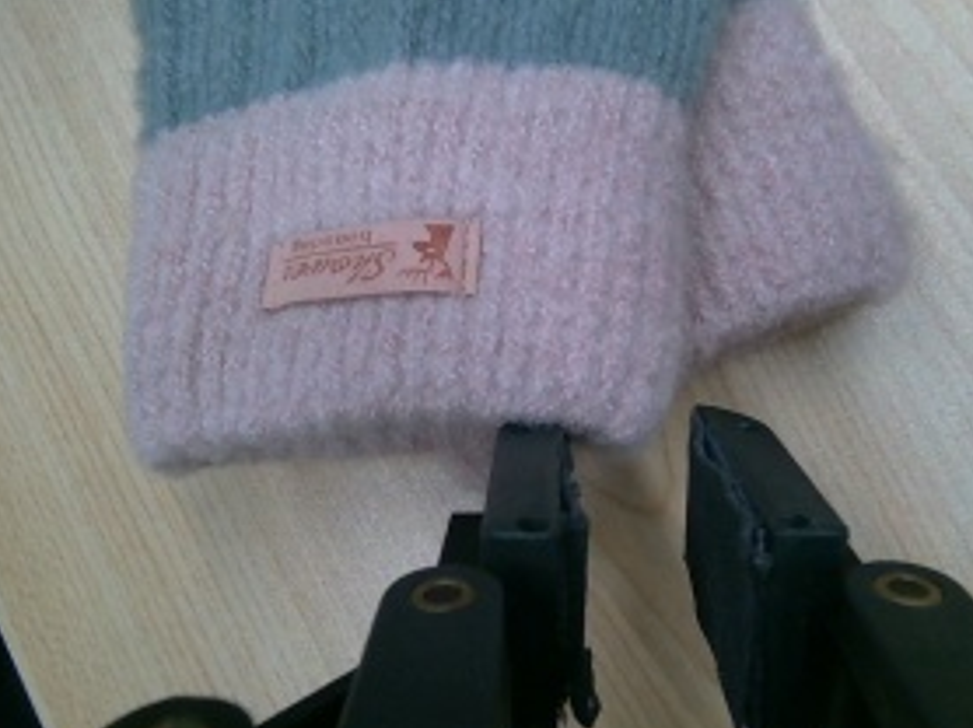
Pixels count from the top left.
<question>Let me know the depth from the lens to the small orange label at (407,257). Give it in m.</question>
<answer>0.108 m.</answer>
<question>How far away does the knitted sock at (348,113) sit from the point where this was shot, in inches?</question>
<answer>4.4 in.</answer>
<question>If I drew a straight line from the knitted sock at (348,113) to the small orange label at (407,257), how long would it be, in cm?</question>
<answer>2.5 cm.</answer>
